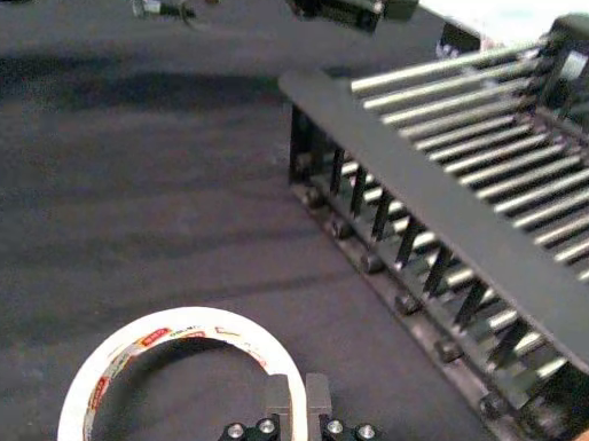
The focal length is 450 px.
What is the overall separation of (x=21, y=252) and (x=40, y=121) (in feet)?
0.54

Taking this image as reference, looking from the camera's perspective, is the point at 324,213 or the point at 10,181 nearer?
the point at 324,213

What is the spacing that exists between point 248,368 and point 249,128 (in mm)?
226

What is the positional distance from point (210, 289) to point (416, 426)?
128mm

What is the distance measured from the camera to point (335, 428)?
5.89 inches

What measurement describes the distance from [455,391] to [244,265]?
0.13 metres

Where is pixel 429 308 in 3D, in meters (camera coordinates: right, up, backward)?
(0.067, -0.044, -0.223)

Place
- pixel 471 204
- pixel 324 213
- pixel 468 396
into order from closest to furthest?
1. pixel 471 204
2. pixel 468 396
3. pixel 324 213

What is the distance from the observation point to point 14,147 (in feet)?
1.17

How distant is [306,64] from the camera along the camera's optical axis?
1.598 feet

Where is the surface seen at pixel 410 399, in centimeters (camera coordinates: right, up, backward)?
(5.5, -8.4, -20.8)

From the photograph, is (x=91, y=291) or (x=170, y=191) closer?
(x=91, y=291)

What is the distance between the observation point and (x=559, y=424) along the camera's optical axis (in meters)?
0.17

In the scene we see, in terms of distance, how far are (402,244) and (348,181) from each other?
3.10 inches

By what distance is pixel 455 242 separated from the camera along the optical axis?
0.17m

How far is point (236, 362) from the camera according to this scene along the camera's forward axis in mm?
218

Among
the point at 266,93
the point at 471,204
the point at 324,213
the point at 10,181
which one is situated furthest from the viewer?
the point at 266,93

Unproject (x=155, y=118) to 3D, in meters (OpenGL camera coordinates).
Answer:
(-0.121, 0.088, -0.394)

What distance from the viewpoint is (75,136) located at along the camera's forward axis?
37.0cm

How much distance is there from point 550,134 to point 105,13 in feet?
1.80

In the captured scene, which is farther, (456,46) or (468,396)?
(456,46)

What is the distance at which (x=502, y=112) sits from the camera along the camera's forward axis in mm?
384

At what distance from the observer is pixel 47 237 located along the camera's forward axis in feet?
0.92
